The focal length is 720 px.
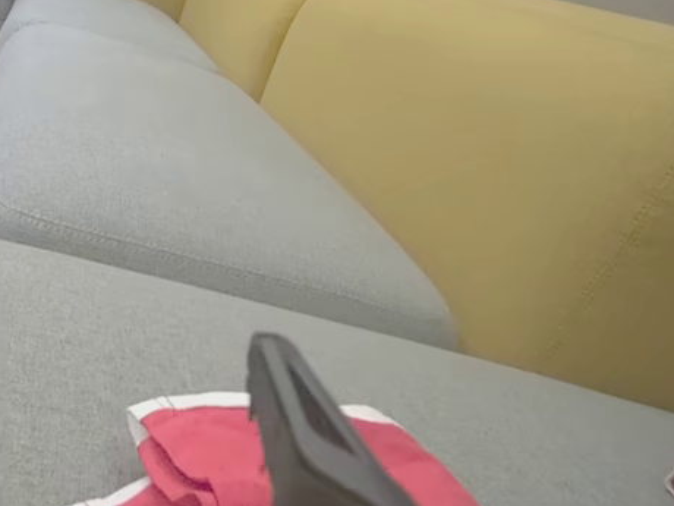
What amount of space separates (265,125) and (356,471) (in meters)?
1.243

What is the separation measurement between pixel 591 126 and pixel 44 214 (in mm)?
571

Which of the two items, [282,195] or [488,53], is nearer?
[282,195]

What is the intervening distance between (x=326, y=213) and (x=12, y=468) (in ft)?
2.154

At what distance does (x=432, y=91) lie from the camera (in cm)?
112.4

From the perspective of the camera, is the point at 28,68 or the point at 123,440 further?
the point at 28,68

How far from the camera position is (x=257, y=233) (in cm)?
75.9

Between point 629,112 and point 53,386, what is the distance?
683 millimetres

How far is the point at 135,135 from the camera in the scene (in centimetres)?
85.8

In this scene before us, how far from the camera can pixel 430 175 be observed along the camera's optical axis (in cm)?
106.3

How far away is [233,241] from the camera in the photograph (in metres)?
0.732

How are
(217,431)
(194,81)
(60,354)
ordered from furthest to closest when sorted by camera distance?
(194,81), (60,354), (217,431)

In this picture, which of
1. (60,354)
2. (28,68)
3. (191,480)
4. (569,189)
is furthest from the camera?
(28,68)

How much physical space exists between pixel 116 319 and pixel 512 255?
22.25 inches

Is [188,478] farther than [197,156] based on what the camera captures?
No

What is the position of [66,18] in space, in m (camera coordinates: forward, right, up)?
(1.653, -0.627, 0.569)

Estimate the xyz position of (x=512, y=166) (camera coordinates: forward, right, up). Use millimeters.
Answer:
(937, 191, 97)

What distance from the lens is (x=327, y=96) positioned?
1.420 m

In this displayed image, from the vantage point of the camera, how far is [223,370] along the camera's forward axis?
413 millimetres

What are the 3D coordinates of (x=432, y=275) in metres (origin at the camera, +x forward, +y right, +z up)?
(0.996, 0.114, -0.030)

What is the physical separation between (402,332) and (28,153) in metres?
0.434

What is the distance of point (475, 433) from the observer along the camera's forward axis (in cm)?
48.5

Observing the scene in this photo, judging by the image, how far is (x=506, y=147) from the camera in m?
0.957
